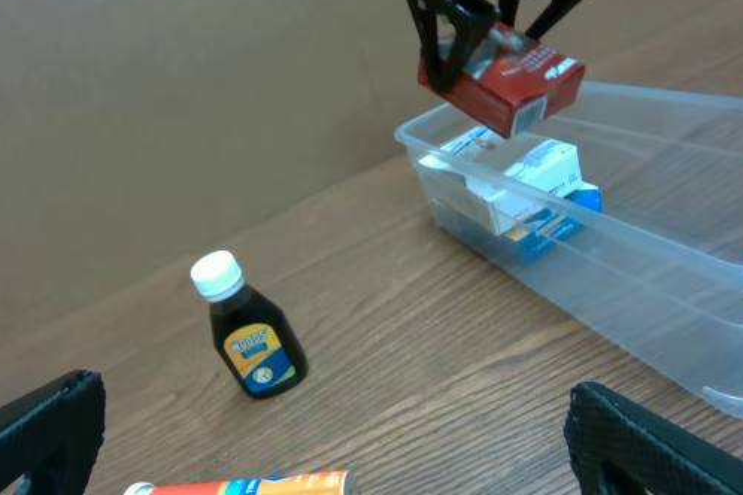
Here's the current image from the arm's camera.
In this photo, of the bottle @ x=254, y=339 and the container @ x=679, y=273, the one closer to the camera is the container.
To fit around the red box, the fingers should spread 2 in.
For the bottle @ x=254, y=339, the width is 2 in.
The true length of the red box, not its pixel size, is 3 in.
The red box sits 12 in from the camera.
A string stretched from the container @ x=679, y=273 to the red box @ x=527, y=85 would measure 6 in.
